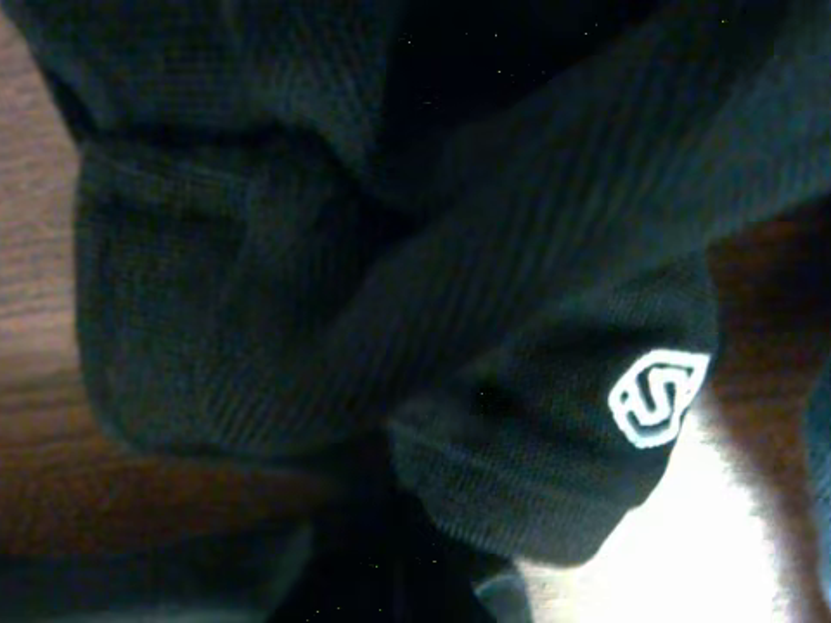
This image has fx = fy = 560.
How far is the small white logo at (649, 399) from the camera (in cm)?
8.6
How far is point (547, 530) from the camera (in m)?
0.093
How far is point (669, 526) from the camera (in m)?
0.108
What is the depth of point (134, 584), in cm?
12.1
